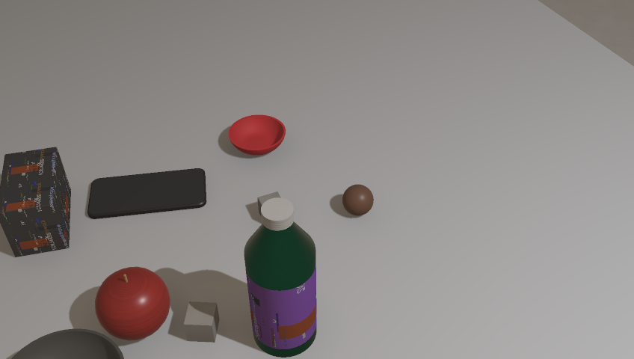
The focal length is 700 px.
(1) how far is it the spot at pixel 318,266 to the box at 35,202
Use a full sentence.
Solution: The Euclidean distance from the spot at pixel 318,266 to the box at 35,202 measures 33.7 centimetres.
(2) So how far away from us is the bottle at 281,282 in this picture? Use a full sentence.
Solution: The bottle at 281,282 sits 65.4 centimetres from the camera.
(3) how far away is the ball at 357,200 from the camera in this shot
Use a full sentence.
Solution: The image puts the ball at 357,200 at a depth of 86.4 centimetres.
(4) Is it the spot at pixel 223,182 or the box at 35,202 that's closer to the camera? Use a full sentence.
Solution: Weighing the spot at pixel 223,182 against the box at 35,202 for camera distance, the nearer is the box at 35,202.
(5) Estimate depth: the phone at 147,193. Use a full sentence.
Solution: The camera depth at the phone at 147,193 is 91.3 centimetres.
